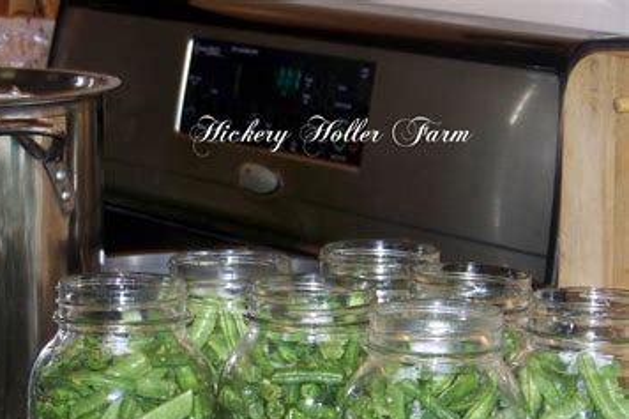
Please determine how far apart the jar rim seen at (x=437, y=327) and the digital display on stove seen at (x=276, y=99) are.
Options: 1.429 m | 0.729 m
0.729 m
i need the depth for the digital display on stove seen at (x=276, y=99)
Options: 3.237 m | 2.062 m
2.062 m
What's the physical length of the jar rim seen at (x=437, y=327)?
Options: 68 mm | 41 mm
68 mm
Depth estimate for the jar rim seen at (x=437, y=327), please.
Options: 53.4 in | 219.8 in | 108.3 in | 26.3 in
53.4 in
